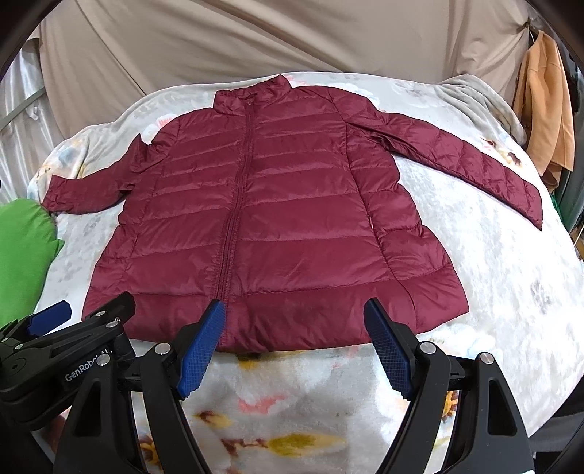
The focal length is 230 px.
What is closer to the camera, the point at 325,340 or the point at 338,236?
the point at 325,340

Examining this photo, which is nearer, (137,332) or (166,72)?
(137,332)

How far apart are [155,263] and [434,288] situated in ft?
1.083

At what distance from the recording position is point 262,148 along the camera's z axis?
1.228 ft

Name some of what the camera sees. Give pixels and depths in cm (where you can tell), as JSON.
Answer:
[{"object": "fleecy pale blanket", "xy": [503, 284]}, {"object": "dark red puffer jacket", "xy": [270, 226], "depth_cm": 26.8}, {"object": "draped beige sheet", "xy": [255, 39]}, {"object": "orange-tan garment", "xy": [544, 109]}]

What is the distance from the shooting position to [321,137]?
37.6cm

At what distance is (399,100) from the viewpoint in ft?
1.468

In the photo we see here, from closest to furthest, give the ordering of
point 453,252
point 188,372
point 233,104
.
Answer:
point 188,372 → point 453,252 → point 233,104

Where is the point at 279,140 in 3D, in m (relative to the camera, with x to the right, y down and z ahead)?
(-0.026, -0.195, 0.382)

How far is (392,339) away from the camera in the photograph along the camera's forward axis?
81 millimetres

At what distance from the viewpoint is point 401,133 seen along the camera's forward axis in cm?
34.7

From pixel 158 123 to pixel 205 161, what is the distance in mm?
308

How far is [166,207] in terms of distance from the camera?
31.5 centimetres

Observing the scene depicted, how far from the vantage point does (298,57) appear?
466 mm

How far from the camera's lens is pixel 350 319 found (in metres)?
0.191

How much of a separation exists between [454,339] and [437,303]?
2.28 inches

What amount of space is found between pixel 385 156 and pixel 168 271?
36.7 cm

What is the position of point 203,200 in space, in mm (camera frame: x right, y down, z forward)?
(-133, -68, 311)
